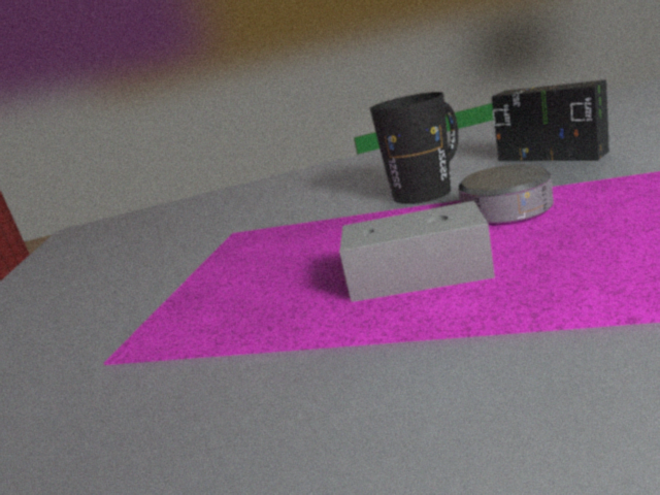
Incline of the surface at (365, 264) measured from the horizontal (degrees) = 90°
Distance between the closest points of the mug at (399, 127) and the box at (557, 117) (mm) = 52 mm
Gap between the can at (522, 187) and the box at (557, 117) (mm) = 125 mm
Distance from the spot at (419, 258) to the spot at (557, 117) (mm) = 337 mm
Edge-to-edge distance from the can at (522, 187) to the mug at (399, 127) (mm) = 57 mm
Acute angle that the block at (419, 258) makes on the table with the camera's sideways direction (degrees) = 4°
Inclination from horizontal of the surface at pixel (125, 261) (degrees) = 0°
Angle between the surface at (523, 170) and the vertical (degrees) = 90°
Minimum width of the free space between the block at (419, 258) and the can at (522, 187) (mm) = 49 mm
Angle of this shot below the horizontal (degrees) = 20°
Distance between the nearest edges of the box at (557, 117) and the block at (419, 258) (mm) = 257 mm
